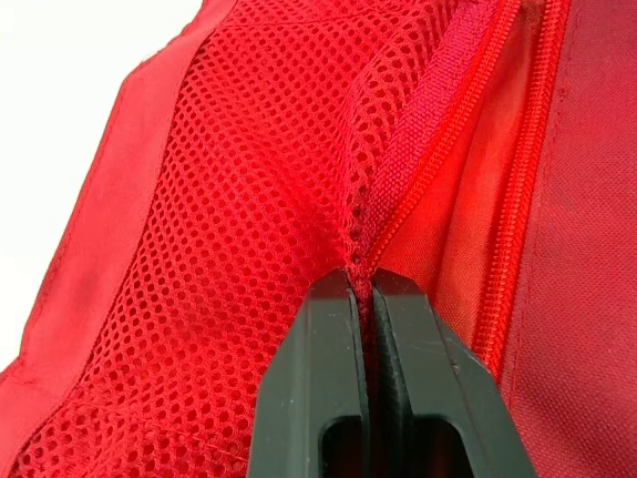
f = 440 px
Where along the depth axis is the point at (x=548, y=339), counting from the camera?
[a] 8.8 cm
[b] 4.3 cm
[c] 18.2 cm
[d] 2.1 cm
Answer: a
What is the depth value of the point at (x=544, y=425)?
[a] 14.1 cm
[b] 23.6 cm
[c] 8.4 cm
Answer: c
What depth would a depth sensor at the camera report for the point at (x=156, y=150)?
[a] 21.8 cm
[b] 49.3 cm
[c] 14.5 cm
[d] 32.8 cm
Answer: c
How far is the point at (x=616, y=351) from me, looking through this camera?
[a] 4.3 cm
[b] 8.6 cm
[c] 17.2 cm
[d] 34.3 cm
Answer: b
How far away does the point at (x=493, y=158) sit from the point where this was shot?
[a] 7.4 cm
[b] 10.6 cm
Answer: b
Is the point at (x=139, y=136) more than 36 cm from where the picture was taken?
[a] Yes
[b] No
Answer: b
